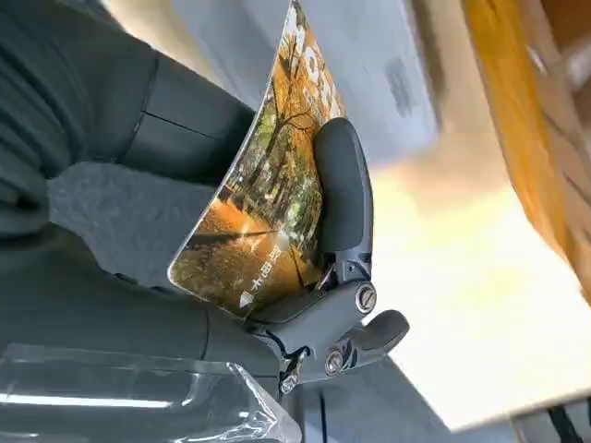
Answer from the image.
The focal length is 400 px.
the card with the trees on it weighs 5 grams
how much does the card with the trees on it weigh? it weighs 5 grams.
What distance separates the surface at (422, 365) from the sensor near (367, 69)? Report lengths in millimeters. 322
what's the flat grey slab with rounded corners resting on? it's resting on the pale tabletop.
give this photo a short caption robot hand gripping a printed autumn scene
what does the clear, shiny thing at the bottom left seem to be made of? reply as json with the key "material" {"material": "plastic"}
